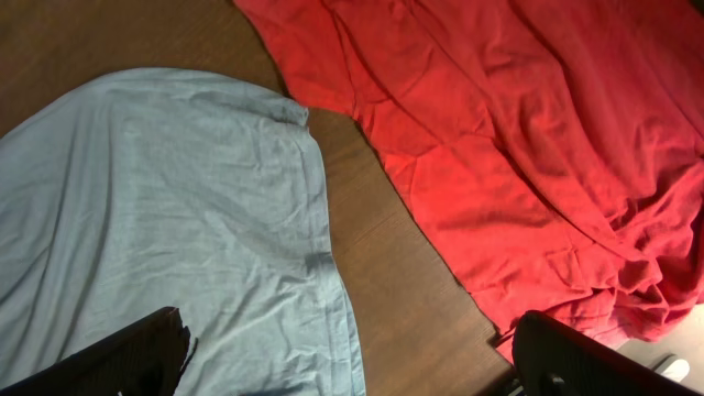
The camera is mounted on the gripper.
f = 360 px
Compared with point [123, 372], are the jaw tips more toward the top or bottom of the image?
Top.
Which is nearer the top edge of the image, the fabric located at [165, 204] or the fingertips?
The fabric located at [165, 204].
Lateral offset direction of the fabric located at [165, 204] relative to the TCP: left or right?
Left.
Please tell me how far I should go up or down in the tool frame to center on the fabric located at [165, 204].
Down 3.5 inches.
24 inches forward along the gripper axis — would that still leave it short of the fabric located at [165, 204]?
No.
